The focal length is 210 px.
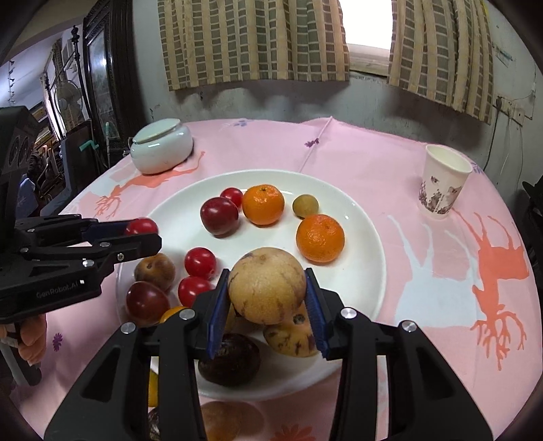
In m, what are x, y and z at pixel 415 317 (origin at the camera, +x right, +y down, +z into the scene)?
(0.131, 0.086, 0.137)

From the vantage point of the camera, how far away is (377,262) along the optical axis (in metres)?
0.156

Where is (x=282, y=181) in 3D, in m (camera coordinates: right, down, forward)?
(0.018, -0.051, 0.261)

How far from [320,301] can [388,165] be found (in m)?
0.313

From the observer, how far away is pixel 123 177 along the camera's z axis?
378mm

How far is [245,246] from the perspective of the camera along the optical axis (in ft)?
0.711

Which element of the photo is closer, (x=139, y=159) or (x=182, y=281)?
(x=182, y=281)

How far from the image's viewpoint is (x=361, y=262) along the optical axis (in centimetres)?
17.4

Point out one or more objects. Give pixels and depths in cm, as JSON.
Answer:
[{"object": "patterned paper cup", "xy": [443, 190], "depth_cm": 18.7}, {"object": "small olive-green fruit", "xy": [305, 205], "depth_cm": 22.4}, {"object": "pink printed tablecloth", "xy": [424, 278], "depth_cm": 16.1}, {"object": "dark red plum", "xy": [147, 303], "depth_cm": 12.8}, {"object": "wrinkled dark passion fruit", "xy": [229, 360], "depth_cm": 10.9}, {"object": "dull brown fruit", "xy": [154, 270], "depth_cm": 16.3}]

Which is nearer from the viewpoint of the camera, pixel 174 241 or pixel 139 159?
pixel 174 241

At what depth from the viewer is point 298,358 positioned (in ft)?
0.395

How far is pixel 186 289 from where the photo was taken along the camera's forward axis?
0.493ft

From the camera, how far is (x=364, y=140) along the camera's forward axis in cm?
36.9

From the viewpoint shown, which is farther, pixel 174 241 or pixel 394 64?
pixel 394 64

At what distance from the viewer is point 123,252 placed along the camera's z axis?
0.111 metres

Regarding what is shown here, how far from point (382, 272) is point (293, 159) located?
0.238 metres

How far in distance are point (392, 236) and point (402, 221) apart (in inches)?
1.28

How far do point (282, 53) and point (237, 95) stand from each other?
0.397 metres
